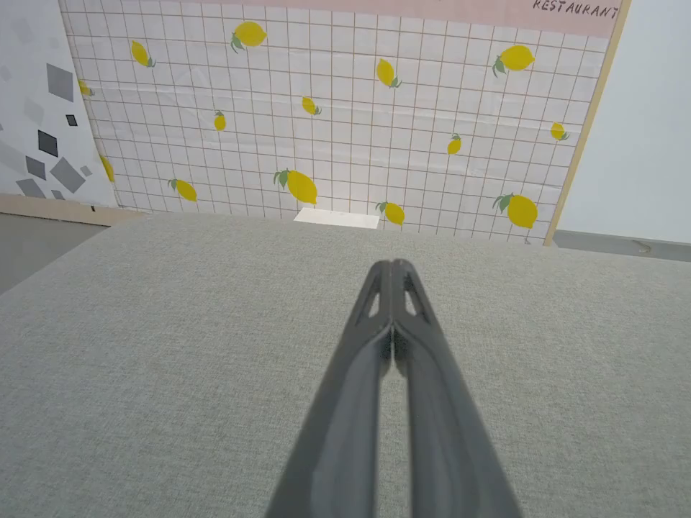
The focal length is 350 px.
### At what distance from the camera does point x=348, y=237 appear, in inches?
Along the camera's viewing axis, point x=348, y=237 is 17.3 in out.

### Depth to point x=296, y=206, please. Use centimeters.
The z-distance from the camera to point x=296, y=206 is 101.8 cm.

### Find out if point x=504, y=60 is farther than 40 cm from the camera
yes

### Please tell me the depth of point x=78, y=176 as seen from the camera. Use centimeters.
The camera sees point x=78, y=176 at a depth of 109.9 cm.

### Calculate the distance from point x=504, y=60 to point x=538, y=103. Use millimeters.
The 3D distance between point x=504, y=60 and point x=538, y=103 comes to 126 mm.

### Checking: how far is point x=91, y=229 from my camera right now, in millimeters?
The distance between the lens and point x=91, y=229 is 1164 mm.

